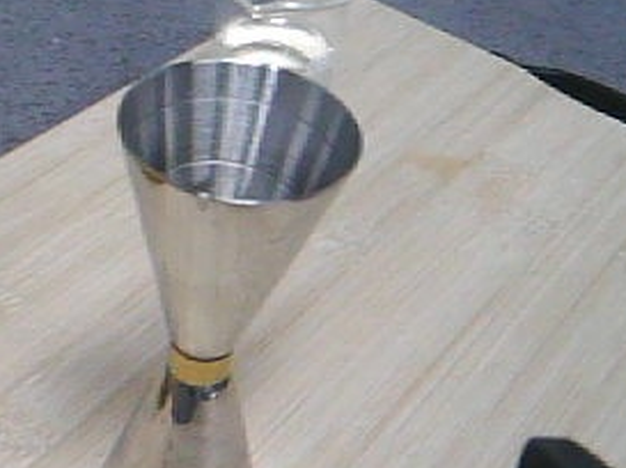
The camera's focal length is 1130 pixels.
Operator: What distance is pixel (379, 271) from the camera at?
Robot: 36 centimetres
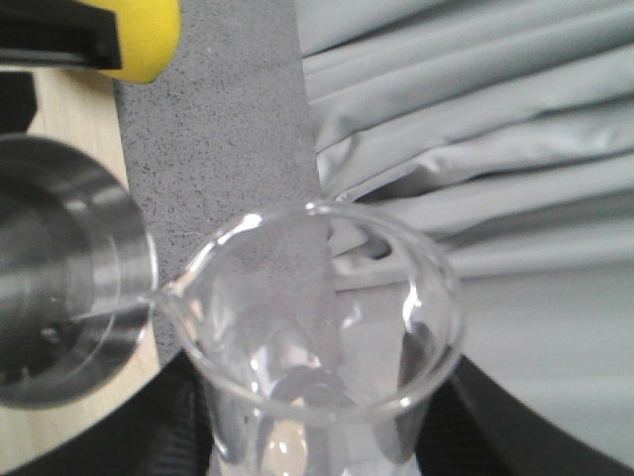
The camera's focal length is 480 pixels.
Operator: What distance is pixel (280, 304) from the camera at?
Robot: 13 centimetres
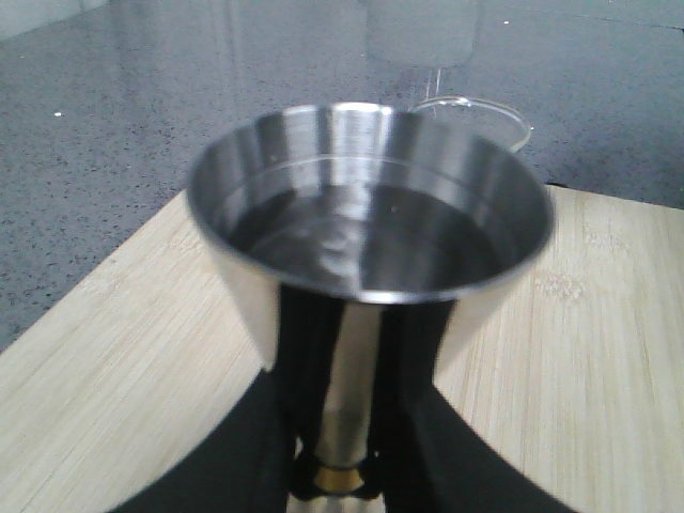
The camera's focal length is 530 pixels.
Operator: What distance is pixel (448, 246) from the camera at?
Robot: 9 centimetres
